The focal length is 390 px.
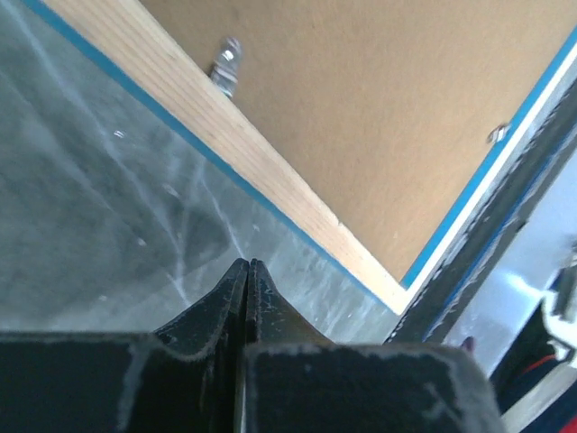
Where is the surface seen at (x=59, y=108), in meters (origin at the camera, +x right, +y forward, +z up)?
(-0.060, 0.097, 0.028)

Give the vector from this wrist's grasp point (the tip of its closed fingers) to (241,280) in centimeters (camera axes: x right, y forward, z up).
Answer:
(0.1, -3.4, -0.1)

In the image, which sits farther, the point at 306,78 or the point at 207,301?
the point at 306,78

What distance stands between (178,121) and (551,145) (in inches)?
15.96

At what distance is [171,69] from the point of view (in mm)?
93

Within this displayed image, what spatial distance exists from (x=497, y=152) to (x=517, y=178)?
0.381 ft

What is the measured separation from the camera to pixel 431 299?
1.143 ft

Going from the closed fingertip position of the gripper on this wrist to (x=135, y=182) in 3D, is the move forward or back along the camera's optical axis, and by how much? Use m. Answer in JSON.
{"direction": "back", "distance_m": 0.029}

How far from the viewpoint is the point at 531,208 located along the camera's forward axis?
0.43 metres

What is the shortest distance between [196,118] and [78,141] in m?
0.03

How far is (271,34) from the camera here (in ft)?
0.39

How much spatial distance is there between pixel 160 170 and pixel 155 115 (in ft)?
0.06

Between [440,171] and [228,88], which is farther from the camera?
[440,171]

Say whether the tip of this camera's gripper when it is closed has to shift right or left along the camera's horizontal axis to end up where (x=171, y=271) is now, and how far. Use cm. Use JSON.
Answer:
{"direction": "left", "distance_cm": 2.9}

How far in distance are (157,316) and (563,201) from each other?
1.909 ft

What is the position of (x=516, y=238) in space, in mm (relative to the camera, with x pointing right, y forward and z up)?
(249, 440, -24)

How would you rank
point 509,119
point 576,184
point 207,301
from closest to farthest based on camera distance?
point 207,301 → point 509,119 → point 576,184

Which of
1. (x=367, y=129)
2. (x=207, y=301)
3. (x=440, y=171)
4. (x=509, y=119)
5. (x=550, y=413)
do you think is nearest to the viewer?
(x=207, y=301)

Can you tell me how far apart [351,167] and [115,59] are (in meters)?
0.11

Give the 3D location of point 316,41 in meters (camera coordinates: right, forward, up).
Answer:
(0.009, 0.131, 0.059)

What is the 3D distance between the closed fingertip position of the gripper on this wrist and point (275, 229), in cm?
2.9

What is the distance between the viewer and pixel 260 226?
0.545 feet

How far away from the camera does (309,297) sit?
0.22 metres

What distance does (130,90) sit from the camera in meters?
0.11

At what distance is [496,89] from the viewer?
235 mm

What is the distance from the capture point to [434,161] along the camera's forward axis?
0.22 metres

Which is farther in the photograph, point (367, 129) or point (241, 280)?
point (367, 129)
